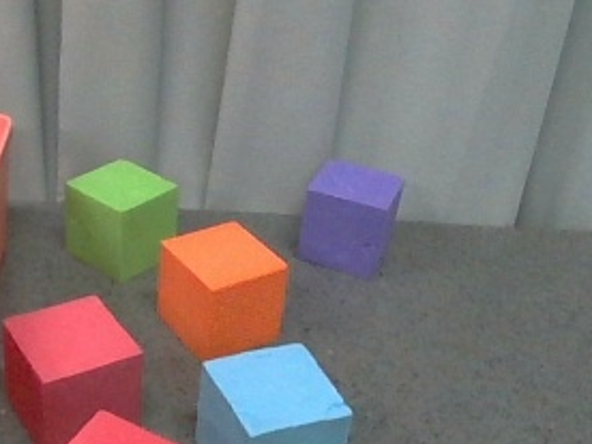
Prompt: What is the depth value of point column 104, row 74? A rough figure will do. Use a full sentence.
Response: Point column 104, row 74 appears at a camera distance of 653 mm.

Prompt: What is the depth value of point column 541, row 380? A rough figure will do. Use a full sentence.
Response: Point column 541, row 380 appears at a camera distance of 589 mm.

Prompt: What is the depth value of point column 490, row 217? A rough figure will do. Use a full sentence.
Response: Point column 490, row 217 appears at a camera distance of 764 mm.

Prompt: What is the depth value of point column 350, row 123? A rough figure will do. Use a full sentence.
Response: Point column 350, row 123 appears at a camera distance of 724 mm.

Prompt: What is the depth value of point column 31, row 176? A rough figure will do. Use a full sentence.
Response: Point column 31, row 176 appears at a camera distance of 698 mm.

